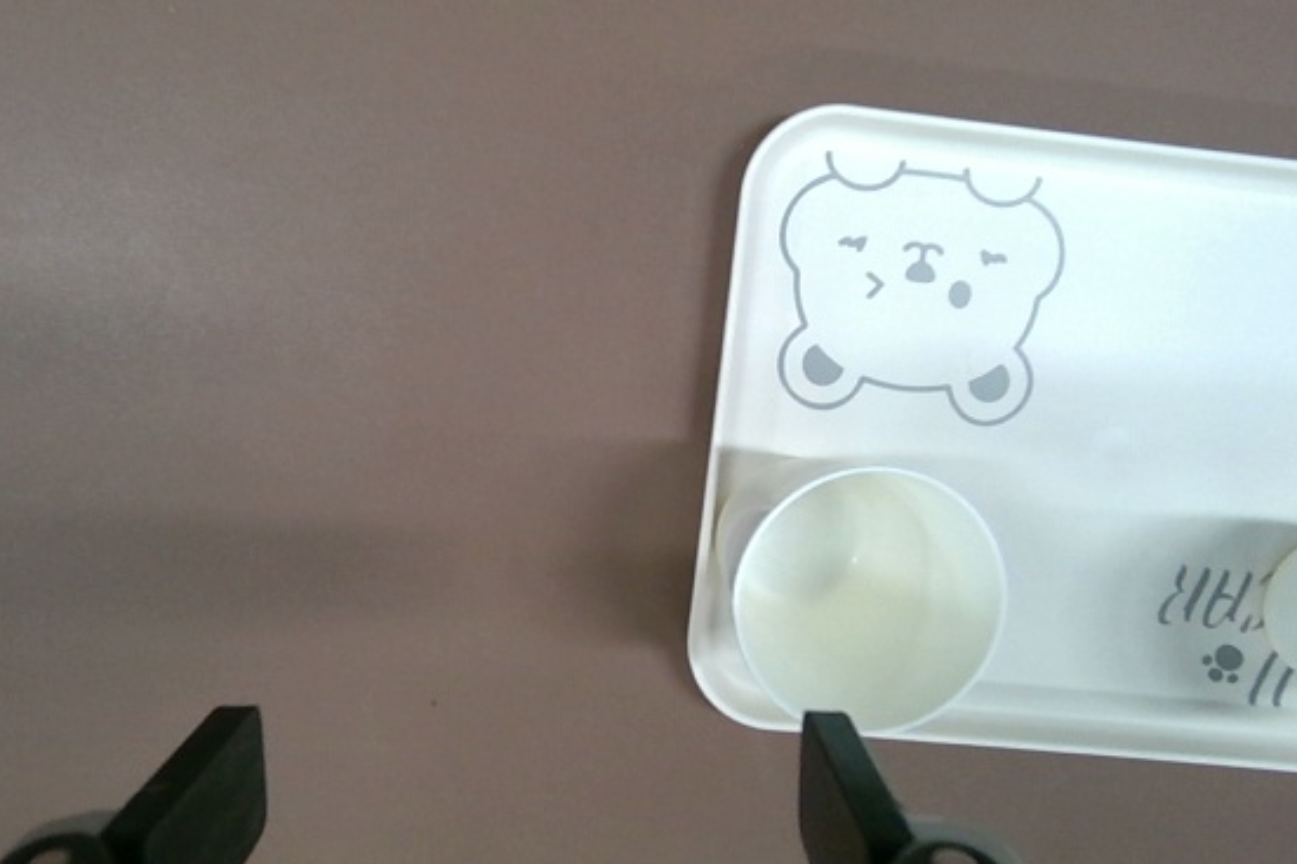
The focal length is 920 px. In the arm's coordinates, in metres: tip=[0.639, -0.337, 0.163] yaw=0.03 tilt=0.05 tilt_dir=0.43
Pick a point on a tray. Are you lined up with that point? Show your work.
Tray: at (1147, 290)
Spot straight below the gripper: (541, 554)
Offset right in the image ≈ 0.221 m
Offset up in the image ≈ 0.091 m
Image right, in the arm's axes = (cos(yaw), sin(yaw)) = (cos(0.03), sin(0.03)) = (1.000, 0.030)
Image up, in the arm's axes = (-sin(yaw), cos(yaw)) = (-0.030, 1.000)
Move = offset right * image right + offset up * image up = 0.221 * (1.000, 0.030) + 0.091 * (-0.030, 1.000) = (0.218, 0.098) m
New position = tip + move = (0.639, -0.337) + (0.218, 0.098) = (0.857, -0.239) m
Distance to move = sqrt(0.218^2 + 0.098^2) = 0.239 m
Lined up (within 0.02 m)? 0.239 >= 0.02, so no
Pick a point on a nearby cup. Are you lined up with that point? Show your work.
Nearby cup: at (865, 599)
Spot straight below the gripper: (541, 554)
Offset right in the image ≈ 0.116 m
Offset up in the image ≈ -0.016 m
Image right, in the arm's axes = (cos(yaw), sin(yaw)) = (cos(0.03), sin(0.03)) = (1.000, 0.030)
Image up, in the arm's axes = (-sin(yaw), cos(yaw)) = (-0.030, 1.000)
Move = offset right * image right + offset up * image up = 0.116 * (1.000, 0.030) + (-0.016) * (-0.030, 1.000) = (0.116, -0.013) m
New position = tip + move = (0.639, -0.337) + (0.116, -0.013) = (0.755, -0.350) m
Distance to move = sqrt(0.116^2 + (-0.013)^2) = 0.117 m
Lined up (within 0.02 m)? 0.117 >= 0.02, so no
